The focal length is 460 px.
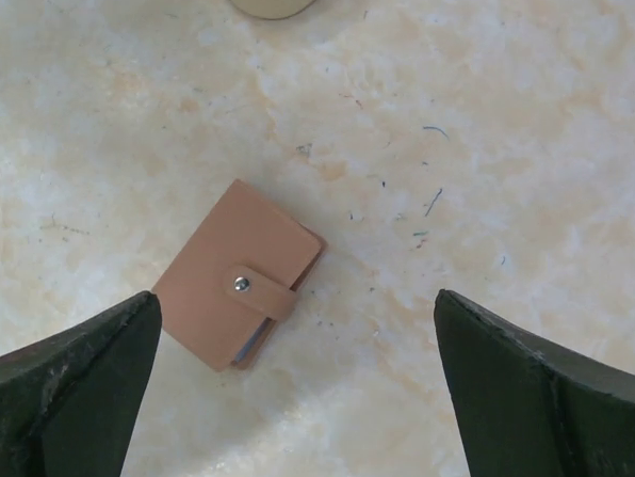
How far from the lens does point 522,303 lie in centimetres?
33.4

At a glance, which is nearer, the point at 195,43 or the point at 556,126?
the point at 195,43

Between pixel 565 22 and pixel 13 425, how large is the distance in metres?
0.438

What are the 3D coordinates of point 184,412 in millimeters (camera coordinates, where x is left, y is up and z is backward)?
(87, -113, -298)

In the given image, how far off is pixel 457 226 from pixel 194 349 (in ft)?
0.658

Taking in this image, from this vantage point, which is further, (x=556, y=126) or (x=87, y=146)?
(x=556, y=126)

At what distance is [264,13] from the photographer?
0.334m

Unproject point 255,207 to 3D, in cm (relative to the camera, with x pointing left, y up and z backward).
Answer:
(4.0, 2.0, -29.7)

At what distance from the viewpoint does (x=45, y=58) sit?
319 millimetres

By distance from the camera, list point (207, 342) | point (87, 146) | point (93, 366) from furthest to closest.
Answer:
point (87, 146) > point (207, 342) > point (93, 366)

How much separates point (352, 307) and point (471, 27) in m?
0.237

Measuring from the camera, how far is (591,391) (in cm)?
7.4

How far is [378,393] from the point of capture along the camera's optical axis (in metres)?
0.314

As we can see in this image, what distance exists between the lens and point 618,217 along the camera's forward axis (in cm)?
35.2

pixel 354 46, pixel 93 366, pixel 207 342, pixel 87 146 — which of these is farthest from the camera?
pixel 354 46

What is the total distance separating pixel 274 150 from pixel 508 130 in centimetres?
17.9

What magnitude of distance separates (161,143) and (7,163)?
10.3 cm

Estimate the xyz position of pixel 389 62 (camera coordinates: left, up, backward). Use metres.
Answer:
(-0.054, 0.133, -0.348)

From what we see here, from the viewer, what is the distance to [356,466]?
1.001 feet

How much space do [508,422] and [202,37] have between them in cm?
32.5

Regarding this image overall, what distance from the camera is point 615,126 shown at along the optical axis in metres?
0.363

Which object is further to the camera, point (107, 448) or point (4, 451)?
point (107, 448)

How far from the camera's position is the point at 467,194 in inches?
13.41
